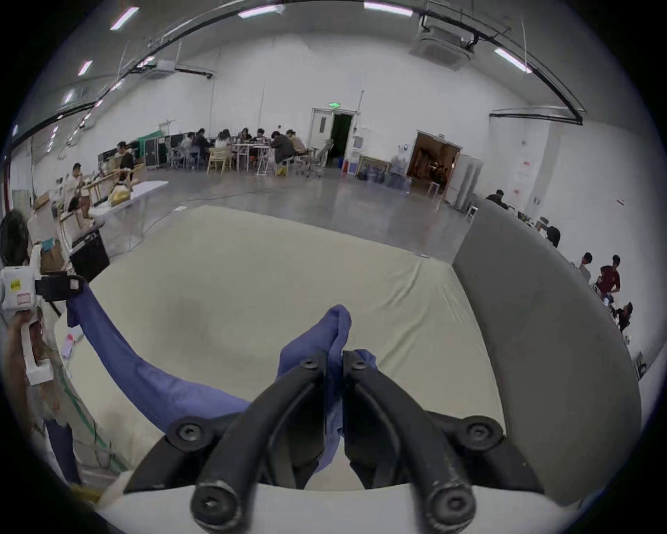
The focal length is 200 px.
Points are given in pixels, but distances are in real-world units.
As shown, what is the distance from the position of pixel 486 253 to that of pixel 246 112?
8.270 metres

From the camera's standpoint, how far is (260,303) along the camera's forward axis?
2.345 feet

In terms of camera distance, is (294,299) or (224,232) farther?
(224,232)

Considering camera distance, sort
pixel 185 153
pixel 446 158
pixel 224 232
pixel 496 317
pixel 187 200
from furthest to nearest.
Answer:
pixel 446 158
pixel 185 153
pixel 187 200
pixel 224 232
pixel 496 317

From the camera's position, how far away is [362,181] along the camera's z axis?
220.16 inches

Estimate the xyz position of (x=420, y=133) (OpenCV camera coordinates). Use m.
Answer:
(2.879, -4.436, 5.177)

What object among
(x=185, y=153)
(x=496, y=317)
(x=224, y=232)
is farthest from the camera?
(x=185, y=153)

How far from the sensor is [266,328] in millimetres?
633

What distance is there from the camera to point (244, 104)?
202.80 inches

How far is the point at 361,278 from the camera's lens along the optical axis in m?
0.942

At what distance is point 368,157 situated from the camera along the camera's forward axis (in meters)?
5.738

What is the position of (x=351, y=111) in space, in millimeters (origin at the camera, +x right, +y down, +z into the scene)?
(581, -5065, 5093)

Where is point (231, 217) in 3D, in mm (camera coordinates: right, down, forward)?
(-718, -349, 1247)

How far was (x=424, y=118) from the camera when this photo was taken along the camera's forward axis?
15.587 feet

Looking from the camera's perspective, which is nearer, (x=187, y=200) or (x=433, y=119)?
(x=187, y=200)

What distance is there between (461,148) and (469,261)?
6650mm

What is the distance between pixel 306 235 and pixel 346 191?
3484mm

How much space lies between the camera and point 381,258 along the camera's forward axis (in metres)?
1.120

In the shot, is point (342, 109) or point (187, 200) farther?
point (342, 109)

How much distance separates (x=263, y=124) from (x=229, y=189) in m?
4.271

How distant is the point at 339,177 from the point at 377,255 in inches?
199.17

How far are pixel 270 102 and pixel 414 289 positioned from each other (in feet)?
25.277

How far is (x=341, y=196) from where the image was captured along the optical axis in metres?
3.900
